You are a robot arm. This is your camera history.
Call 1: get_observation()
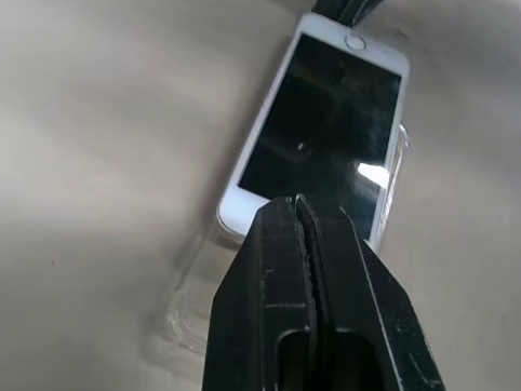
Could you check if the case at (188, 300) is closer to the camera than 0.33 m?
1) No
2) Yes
2
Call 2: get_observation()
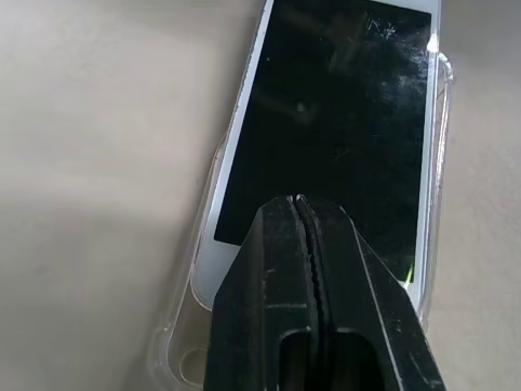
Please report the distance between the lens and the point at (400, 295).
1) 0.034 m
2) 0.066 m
2
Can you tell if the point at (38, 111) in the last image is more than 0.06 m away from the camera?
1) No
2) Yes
2
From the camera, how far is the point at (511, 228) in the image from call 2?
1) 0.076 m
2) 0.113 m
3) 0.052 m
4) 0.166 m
2
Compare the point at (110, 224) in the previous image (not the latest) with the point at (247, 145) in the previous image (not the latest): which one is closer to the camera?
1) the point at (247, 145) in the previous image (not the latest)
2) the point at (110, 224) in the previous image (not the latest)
2
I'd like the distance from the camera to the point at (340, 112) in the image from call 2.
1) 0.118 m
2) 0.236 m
1
